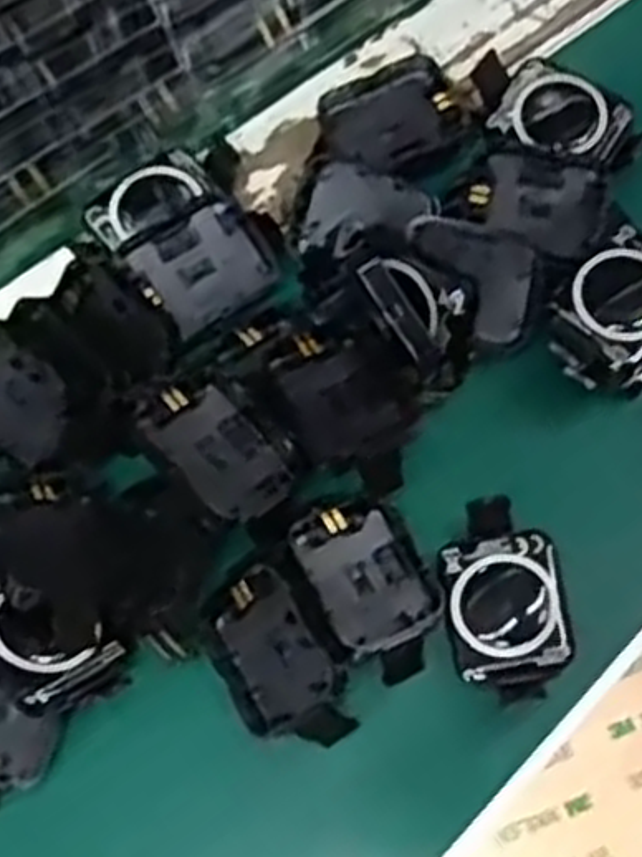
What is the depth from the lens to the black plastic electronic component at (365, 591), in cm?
30.5
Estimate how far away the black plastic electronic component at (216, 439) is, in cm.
30.2
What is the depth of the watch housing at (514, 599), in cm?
31.0
